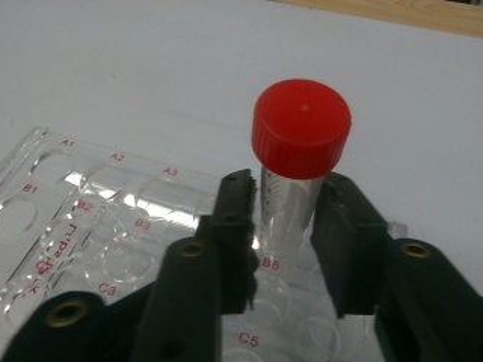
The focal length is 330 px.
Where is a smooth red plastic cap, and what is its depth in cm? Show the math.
Location: (302, 110)
Edge pixels: (282, 175), (315, 82)
Size in pixels = sqrt((315 - 282)**2 + (175 - 82)**2) = 99 px
Physical size ~ 1.8 cm
Distance from the camera = focal length * physical size / size in pixels = 330 * 1.8 / 99 = 6.0 cm
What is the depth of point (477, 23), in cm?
33.3
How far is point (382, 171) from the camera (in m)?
0.213
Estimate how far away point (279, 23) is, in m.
0.303
